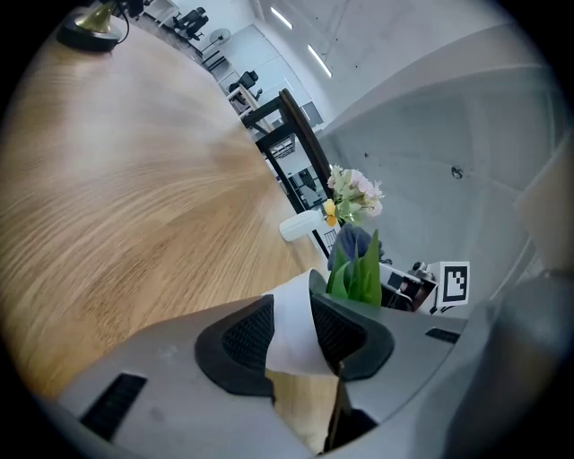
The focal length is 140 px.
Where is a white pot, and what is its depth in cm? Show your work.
Position in the image: (306, 222)
Edge pixels: (297, 214), (306, 234)
Size in the image = √((306 − 297)² + (234 − 214)²) = 22 px
True size ≈ 5.7 cm
Distance = focal length × true size ÷ size in the image = 140 × 5.7 ÷ 22 = 36.3 cm
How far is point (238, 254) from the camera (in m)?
0.187
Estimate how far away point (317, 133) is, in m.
3.980
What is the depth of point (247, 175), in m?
0.338
